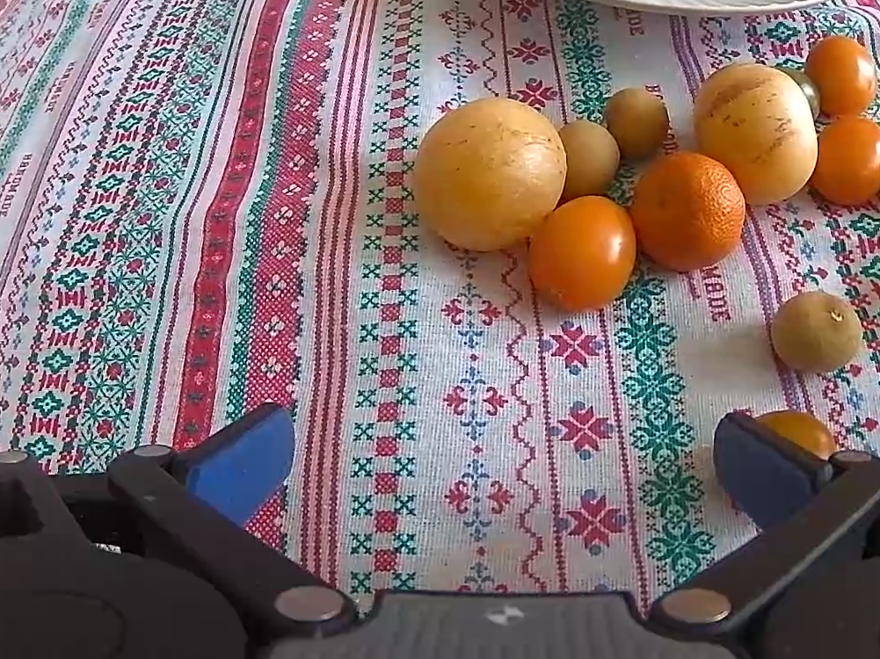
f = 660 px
### Of the left or right border of the picture, which does the small orange tomato at (585, 242) sit away from?
Left.

### Which side edge, left or right, would the cloth at (140, 219) leave the frame through if it took the shortest horizontal path out?
Left.

### If someone looks at this photo as it is, which side, left or right, should they search for the cloth at (140, 219)?
Left.

